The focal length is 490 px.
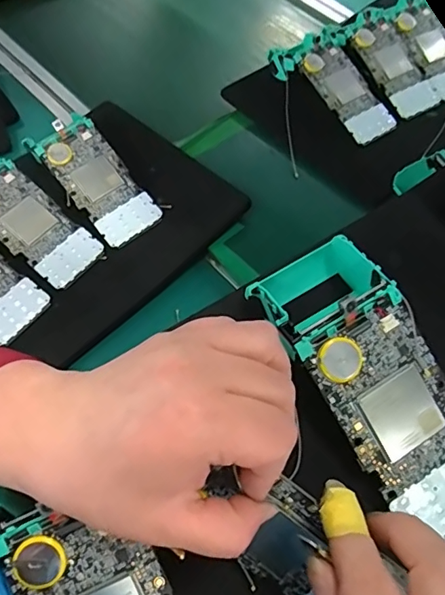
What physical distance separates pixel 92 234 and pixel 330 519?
0.386 m

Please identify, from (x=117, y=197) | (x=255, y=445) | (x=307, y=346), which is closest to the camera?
(x=255, y=445)

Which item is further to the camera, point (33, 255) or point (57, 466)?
point (33, 255)

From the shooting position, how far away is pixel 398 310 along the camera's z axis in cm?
27.6

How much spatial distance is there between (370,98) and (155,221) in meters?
0.309

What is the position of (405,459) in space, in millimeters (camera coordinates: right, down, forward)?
(102, 90, 270)

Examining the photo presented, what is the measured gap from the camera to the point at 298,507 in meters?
0.220

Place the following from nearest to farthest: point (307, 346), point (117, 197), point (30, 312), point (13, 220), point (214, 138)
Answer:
point (307, 346)
point (30, 312)
point (117, 197)
point (214, 138)
point (13, 220)

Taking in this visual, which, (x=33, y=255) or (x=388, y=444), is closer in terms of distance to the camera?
(x=388, y=444)

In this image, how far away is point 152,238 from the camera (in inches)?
20.15

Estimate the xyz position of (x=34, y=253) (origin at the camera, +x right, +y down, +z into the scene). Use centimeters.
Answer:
(-18.5, -4.3, 48.0)

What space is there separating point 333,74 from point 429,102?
0.129 metres

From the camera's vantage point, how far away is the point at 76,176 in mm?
515

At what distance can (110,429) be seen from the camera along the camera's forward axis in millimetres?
184

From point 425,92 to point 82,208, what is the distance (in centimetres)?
44.6

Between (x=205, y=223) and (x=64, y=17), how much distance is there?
1.738 feet

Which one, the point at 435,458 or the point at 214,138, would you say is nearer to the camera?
the point at 435,458

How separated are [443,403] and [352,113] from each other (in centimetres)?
42.1

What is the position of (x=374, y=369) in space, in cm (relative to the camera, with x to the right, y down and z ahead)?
(8.4, 4.0, 27.1)

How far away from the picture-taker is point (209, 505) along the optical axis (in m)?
0.200

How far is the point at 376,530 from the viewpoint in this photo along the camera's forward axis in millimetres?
206

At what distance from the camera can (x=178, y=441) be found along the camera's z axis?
17.5 centimetres

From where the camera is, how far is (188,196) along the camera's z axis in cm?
53.1
